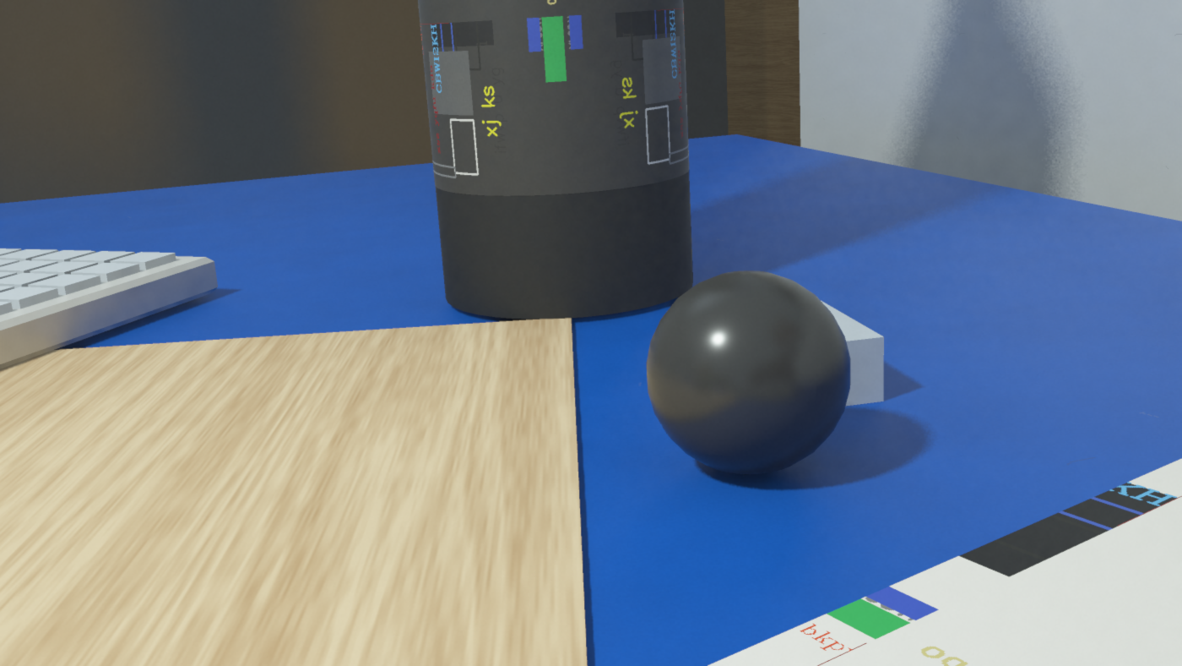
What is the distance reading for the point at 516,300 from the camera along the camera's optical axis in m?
0.388

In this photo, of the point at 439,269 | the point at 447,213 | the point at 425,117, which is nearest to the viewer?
the point at 447,213

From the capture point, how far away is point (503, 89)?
0.370 metres

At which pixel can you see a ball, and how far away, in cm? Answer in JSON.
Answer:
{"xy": [748, 372], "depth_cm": 23.3}

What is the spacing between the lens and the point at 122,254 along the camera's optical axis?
0.449 metres

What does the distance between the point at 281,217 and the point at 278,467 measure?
15.34 inches

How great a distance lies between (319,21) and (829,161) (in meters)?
2.649

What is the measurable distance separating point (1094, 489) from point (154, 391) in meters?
0.241

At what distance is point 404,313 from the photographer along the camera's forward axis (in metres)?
0.413

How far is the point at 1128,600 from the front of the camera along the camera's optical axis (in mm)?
133

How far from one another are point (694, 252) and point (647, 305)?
0.098 metres

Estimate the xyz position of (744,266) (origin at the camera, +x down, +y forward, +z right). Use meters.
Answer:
(-0.025, 0.454, 0.058)

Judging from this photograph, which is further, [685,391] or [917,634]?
[685,391]

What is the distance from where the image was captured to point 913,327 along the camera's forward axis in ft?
1.179

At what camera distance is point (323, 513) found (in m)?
0.244

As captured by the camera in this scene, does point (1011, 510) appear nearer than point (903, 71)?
Yes

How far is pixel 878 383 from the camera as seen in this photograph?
11.60 inches

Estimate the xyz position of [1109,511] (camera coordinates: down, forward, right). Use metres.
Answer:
(0.023, 0.155, 0.067)
